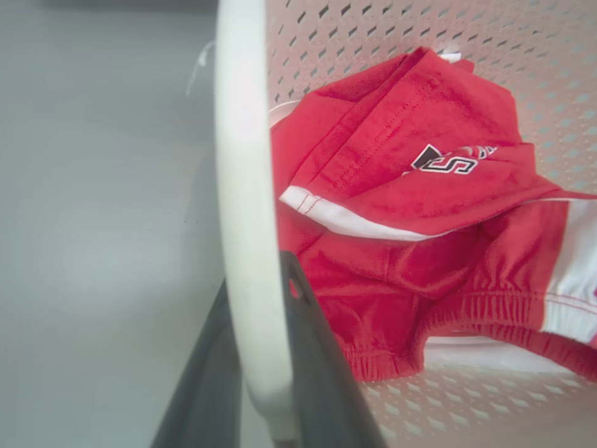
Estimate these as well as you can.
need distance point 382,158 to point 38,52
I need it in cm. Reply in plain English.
Going straight from point 382,158 to point 38,52 covers 24.5 centimetres.
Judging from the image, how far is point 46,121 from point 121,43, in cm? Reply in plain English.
The estimated distance from point 121,43 to point 46,121 is 7.7 centimetres.
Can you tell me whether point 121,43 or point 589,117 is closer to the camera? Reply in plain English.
Between point 121,43 and point 589,117, the one that comes first in depth is point 121,43.
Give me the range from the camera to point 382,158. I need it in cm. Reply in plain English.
Point 382,158 is at a depth of 19.3 centimetres.
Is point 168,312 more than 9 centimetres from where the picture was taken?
yep
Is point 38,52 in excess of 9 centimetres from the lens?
yep
